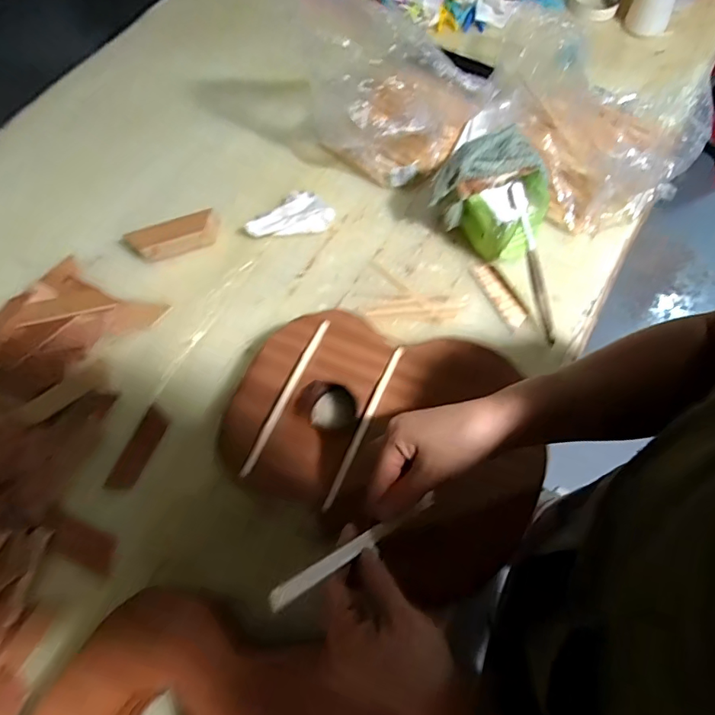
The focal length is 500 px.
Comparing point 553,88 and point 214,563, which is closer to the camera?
point 214,563

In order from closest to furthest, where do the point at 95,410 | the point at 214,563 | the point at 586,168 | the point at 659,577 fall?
the point at 659,577, the point at 214,563, the point at 95,410, the point at 586,168

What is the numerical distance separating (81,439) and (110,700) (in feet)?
0.814

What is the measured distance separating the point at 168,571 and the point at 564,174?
665 millimetres

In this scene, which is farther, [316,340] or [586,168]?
[586,168]

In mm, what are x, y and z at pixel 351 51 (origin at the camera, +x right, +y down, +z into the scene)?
(-3, -319, 524)

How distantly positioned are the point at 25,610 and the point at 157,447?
0.582 feet

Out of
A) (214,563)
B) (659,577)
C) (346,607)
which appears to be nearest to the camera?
(659,577)

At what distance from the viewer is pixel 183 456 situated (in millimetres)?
549

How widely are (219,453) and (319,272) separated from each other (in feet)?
0.840

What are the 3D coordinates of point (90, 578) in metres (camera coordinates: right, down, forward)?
(-0.249, 0.210, 0.500)

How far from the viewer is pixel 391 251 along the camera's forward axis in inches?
25.26

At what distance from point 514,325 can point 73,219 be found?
644mm

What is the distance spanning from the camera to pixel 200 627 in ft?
1.457

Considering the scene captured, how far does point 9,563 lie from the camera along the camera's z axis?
50.4 centimetres

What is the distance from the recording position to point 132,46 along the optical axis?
810mm

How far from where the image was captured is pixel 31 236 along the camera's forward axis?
73.9 cm

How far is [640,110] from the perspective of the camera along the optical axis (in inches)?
25.73

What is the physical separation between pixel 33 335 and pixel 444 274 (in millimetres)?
480

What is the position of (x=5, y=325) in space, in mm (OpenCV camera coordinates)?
(-398, -37, 618)

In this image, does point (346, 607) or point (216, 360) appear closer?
point (346, 607)

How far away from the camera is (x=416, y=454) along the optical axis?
370mm

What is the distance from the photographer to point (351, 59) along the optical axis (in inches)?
21.03
